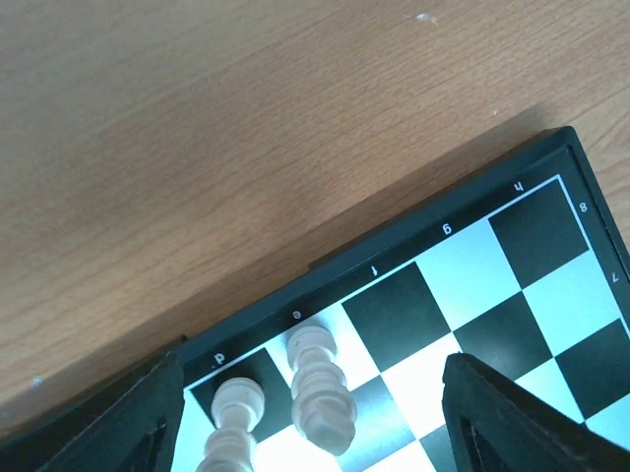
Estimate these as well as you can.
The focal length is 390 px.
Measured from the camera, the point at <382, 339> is six inches away.
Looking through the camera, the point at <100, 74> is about six inches away.
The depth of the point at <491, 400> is three inches.
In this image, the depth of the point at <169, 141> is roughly six inches.
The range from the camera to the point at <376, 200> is six inches.
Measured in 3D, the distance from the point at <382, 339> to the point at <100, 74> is six inches.
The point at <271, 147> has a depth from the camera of six inches.
